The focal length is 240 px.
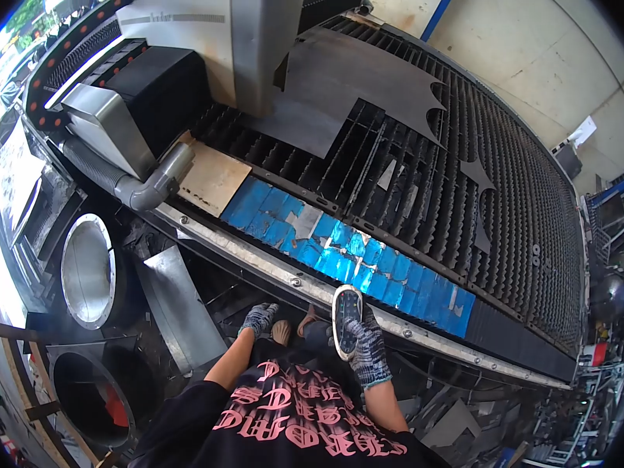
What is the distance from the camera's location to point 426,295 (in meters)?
0.858

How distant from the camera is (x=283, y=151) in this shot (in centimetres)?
93.9

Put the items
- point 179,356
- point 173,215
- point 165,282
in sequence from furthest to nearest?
1. point 165,282
2. point 179,356
3. point 173,215

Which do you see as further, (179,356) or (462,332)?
(179,356)

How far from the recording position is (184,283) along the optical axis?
133.8cm

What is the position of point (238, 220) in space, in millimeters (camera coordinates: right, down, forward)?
(-257, -47, 811)

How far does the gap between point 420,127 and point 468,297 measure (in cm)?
90.3

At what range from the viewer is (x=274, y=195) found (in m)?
0.875

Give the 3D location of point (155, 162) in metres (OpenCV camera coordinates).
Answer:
(-0.539, -0.249, 0.672)

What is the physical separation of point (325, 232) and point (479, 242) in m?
0.799

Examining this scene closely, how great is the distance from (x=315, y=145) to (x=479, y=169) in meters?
1.048

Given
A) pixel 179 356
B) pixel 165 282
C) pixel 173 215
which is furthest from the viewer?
pixel 165 282

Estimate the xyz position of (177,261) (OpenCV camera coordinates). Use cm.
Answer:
(-89.4, 18.0, 140.5)

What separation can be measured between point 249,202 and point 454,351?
1.026 metres

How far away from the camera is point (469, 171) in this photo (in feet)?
3.776

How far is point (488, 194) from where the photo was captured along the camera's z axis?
1.143 metres

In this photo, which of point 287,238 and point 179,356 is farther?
point 179,356

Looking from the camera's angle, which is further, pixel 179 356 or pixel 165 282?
pixel 165 282

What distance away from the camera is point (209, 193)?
2.578 ft

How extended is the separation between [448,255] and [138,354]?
1983 mm

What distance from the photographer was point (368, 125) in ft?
3.735

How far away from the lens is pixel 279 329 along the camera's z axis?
1322 millimetres

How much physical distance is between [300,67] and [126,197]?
1.064 metres
